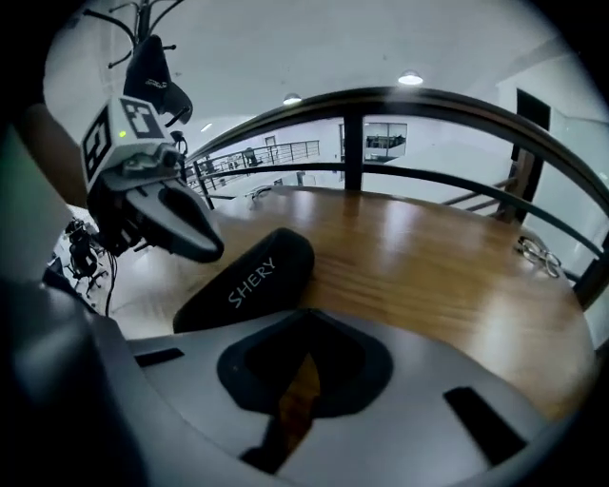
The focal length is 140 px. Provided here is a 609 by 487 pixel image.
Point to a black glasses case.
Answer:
[253,282]

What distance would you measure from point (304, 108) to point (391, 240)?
47.4 cm

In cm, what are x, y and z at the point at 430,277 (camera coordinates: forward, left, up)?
(15.0, -15.5, -4.9)

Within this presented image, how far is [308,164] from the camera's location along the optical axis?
51.6cm

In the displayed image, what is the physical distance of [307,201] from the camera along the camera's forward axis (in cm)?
35.5

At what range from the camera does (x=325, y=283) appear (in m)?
0.17

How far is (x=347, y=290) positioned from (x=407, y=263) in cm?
9.4

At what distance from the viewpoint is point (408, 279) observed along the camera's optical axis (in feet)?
0.51

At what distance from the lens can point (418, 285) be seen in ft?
0.47

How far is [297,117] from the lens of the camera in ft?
1.33

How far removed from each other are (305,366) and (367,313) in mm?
78

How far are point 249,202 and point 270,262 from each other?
0.33 m

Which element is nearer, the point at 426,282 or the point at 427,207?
the point at 426,282

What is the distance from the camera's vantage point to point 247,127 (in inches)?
20.22

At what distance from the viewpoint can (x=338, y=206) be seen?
318 millimetres

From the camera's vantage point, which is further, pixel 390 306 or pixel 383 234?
pixel 383 234

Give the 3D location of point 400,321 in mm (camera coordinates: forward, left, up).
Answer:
(119, -91, -82)
